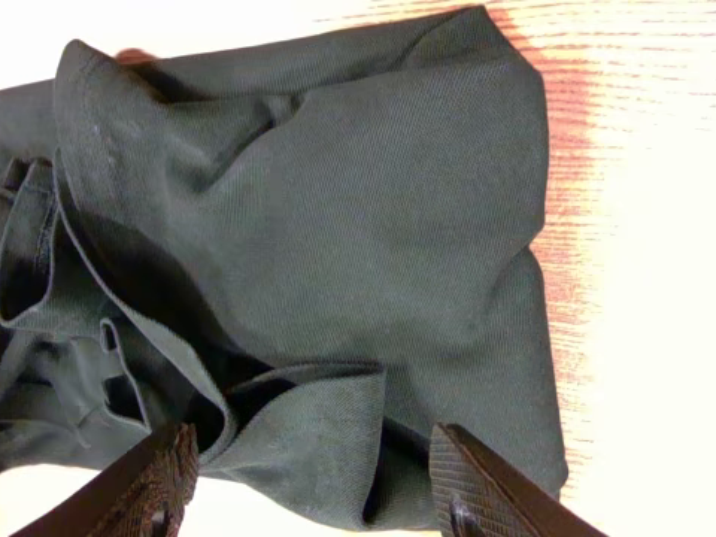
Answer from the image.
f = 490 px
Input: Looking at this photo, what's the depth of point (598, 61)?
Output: ~16.0 centimetres
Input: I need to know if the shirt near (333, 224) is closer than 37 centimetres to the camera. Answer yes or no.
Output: Yes
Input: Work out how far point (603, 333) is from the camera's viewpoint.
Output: ~19.1 centimetres
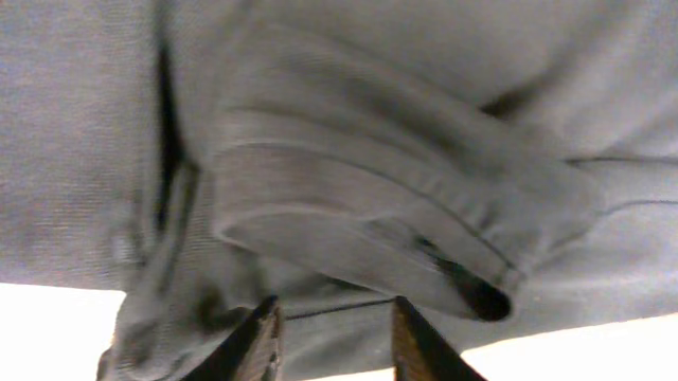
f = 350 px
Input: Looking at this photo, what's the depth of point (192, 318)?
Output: ~12.3 centimetres
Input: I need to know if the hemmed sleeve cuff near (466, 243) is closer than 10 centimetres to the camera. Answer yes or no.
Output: No
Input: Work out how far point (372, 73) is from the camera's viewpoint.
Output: ~12.3 centimetres
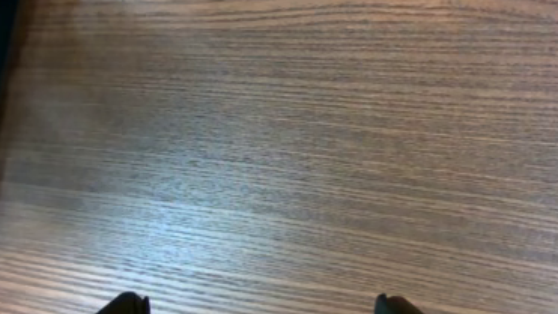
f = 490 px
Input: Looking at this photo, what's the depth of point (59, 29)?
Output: ~21.9 centimetres
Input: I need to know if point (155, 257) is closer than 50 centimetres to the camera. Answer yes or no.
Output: Yes
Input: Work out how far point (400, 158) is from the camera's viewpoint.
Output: ~19.5 centimetres
